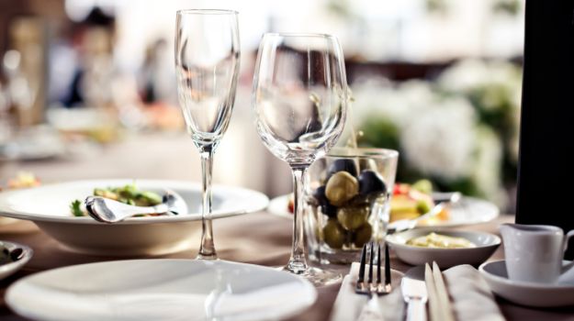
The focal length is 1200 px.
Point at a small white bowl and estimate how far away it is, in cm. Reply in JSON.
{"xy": [444, 253], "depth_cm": 103.4}
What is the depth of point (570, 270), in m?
0.937
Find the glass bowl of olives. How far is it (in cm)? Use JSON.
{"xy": [348, 202], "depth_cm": 108.2}
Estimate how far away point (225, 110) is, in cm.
99.1
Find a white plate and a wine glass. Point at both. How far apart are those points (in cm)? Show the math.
White plate: pixel (456, 213), depth ≈ 130.6 cm
Wine glass: pixel (207, 91), depth ≈ 98.2 cm
Offset across the image ≈ 27.5 cm
Depth offset = 130.6 - 98.2 = 32.4 cm
Straight-line distance = sqrt(offset across the image^2 + depth offset^2) = sqrt(27.5^2 + 32.4^2) = 42.5 cm
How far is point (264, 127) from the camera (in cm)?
98.5
